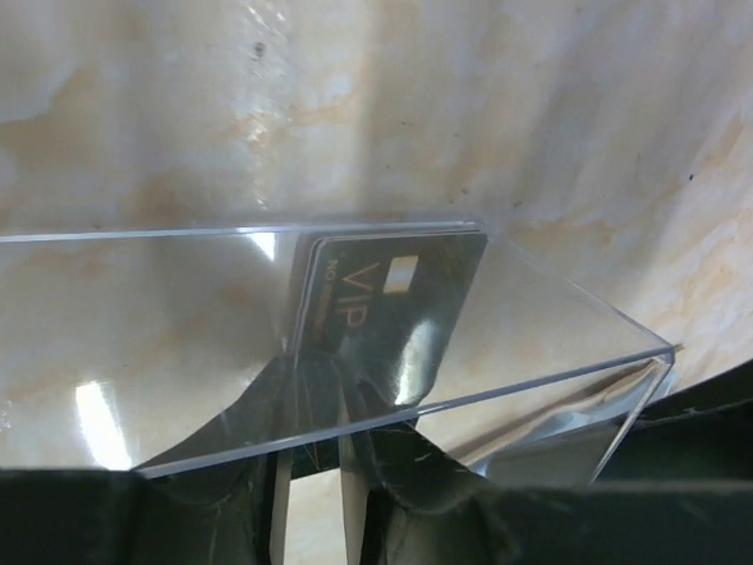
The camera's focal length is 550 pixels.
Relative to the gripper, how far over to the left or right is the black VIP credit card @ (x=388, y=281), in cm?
Right 2.1 cm
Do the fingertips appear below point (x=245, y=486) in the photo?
No
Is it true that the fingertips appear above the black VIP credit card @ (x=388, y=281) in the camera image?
No
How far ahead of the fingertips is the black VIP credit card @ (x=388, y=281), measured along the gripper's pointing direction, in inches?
Around 0.9 in
